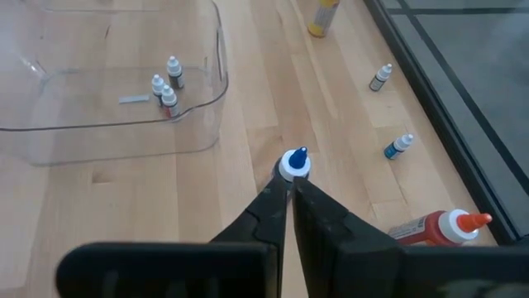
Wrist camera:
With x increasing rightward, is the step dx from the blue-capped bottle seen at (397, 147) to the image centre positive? no
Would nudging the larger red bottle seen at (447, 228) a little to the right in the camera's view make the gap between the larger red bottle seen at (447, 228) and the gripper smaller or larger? larger
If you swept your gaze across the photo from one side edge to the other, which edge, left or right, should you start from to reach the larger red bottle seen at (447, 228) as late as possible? left
